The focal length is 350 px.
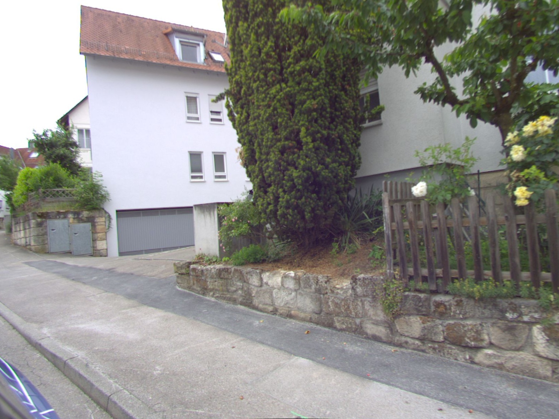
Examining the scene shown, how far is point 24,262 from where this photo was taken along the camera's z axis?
36.9 feet

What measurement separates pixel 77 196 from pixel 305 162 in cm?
1269

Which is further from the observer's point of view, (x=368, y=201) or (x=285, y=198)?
(x=368, y=201)

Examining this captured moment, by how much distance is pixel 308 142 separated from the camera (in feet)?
13.6

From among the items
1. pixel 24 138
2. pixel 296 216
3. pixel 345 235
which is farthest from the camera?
pixel 24 138

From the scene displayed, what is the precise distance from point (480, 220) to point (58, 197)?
15.3 metres

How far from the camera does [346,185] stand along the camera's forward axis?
4645 millimetres

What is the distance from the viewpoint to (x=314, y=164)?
416cm

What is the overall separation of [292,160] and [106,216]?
12.8 m

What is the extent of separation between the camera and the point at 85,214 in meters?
13.9

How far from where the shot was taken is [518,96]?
319 centimetres

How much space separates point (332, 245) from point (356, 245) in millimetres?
369

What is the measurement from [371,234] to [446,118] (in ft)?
6.46

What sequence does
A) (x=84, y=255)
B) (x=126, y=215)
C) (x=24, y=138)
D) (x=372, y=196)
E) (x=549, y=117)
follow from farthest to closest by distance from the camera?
1. (x=24, y=138)
2. (x=126, y=215)
3. (x=84, y=255)
4. (x=372, y=196)
5. (x=549, y=117)

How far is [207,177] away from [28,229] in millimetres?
7088

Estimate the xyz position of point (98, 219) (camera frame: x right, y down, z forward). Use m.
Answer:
(-7.18, 0.39, 14.23)

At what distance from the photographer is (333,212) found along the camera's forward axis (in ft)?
14.8

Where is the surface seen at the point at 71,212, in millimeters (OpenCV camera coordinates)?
(-8040, 108, 13878)

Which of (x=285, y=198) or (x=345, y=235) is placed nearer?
(x=285, y=198)

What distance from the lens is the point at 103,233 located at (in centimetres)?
1430

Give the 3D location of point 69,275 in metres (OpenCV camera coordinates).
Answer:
(-4.77, 1.47, 8.18)

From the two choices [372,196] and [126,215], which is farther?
[126,215]

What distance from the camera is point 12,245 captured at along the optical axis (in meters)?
15.4
